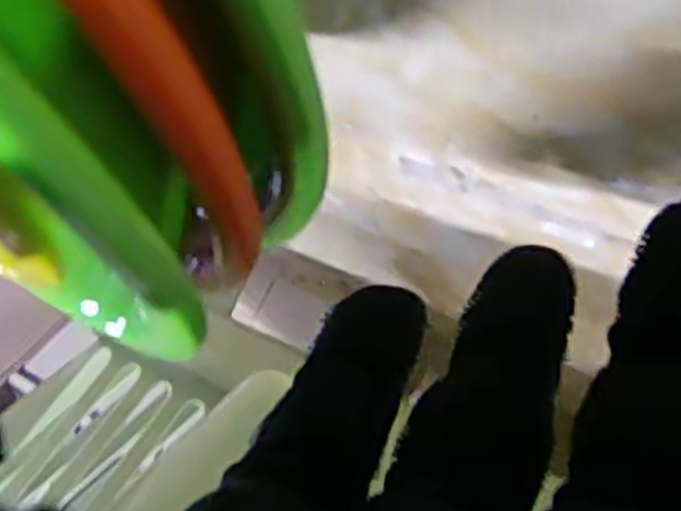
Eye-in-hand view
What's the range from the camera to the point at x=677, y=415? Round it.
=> Along the camera's viewing axis, the point at x=677, y=415 is 4 inches out.
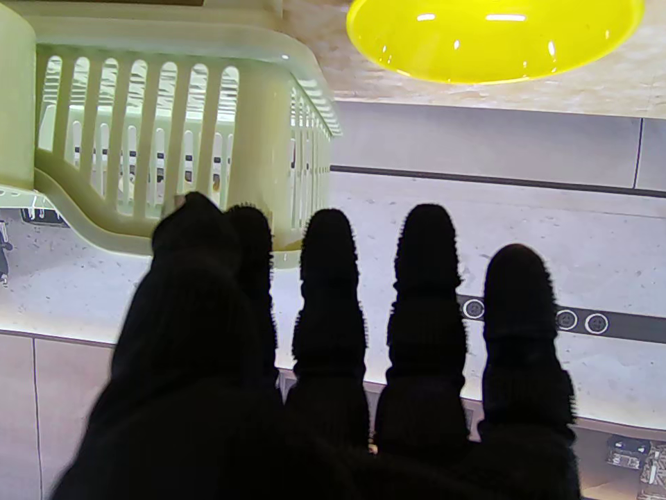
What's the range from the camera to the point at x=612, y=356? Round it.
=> Along the camera's viewing axis, the point at x=612, y=356 is 20 inches out.
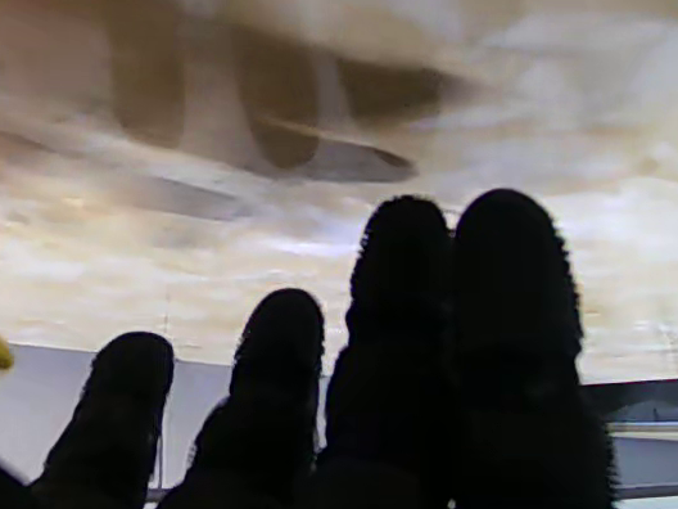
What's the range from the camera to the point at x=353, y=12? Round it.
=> Along the camera's viewing axis, the point at x=353, y=12 is 3 inches out.
